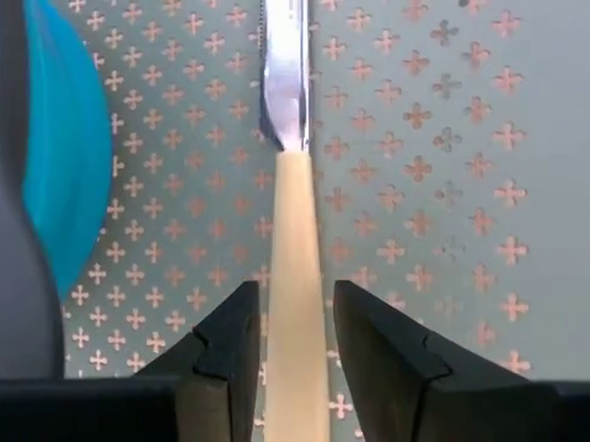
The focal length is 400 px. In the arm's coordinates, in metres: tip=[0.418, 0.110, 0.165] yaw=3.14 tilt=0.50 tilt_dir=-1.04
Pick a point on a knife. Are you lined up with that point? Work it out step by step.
Knife: at (296, 366)
Spot straight below the gripper: (296, 293)
Error right in the image ≈ -0.001 m
Error up in the image ≈ -0.020 m
Image right, in the arm's axes = (cos(yaw), sin(yaw)) = (cos(3.14), sin(3.14)) = (-1.000, 0.002)
Image up, in the arm's axes = (-sin(yaw), cos(yaw)) = (-0.002, -1.000)
Move = error right × image right + error up × image up = -0.001 × (-1.000, 0.002) + (-0.020) × (-0.002, -1.000) = (0.001, 0.020) m
New position = tip + move = (0.418, 0.110) + (0.001, 0.020) = (0.419, 0.130) m
Distance to move = √(0.001² + 0.020²) = 0.02002 m
Lined up (within 0.02 m)? 0.02002 ≥ 0.02, so no
